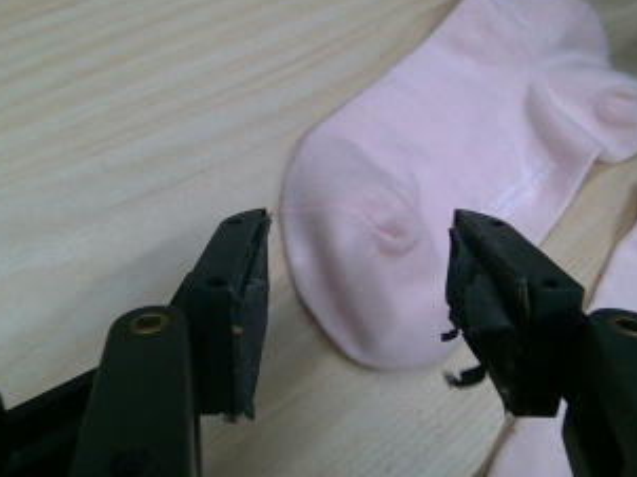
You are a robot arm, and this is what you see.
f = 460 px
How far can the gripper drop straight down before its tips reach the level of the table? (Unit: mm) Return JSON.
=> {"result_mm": 27}
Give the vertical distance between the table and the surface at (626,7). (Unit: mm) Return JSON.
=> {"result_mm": 0}
